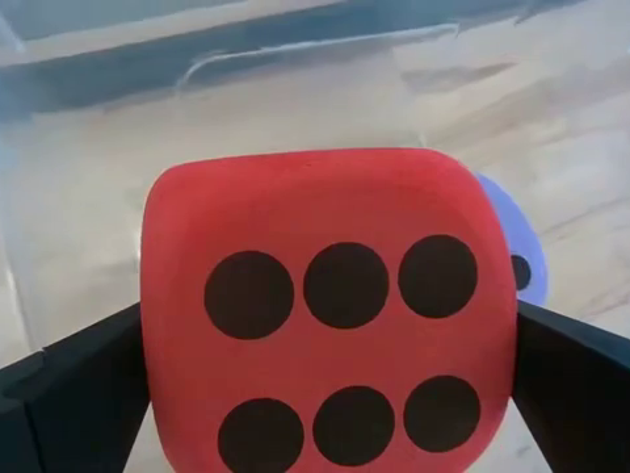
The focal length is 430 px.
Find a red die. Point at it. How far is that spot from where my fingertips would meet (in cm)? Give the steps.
Where the fingertips would meet: pixel (331, 315), depth ~ 11.0 cm
Red die: pixel (330, 306), depth ~ 7.8 cm
Ahead = object depth - fingertip depth = 7.8 - 11.0 = -3.2 cm
Right of the fingertips ~ -0.3 cm
Down from the fingertips ~ -0.7 cm
Distance = sqrt(ahead**2 + right**2 + down**2) = sqrt((-3.2)**2 + (-0.3)**2 + (-0.7)**2) = 3.3 cm
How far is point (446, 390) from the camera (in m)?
0.082
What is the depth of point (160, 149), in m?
0.250
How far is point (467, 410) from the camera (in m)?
0.083
